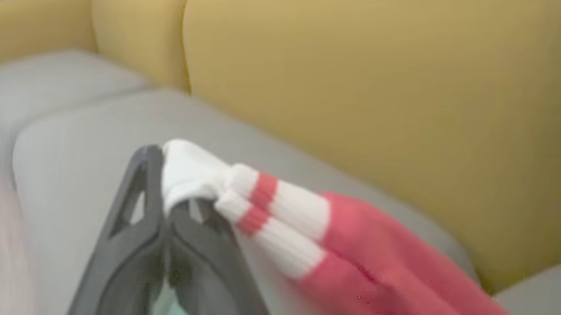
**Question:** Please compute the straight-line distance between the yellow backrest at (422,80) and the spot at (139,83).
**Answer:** Roughly 109.0 cm.

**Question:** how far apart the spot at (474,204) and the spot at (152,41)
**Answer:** Estimated: 128.8 cm.

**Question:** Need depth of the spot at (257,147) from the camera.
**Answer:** Roughly 104.8 cm.

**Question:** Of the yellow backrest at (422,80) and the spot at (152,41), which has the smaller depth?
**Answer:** The yellow backrest at (422,80) is in front.

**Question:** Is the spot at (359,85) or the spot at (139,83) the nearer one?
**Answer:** That's the spot at (359,85).

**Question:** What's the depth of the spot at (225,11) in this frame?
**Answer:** It's roughly 131.1 cm from the lens.

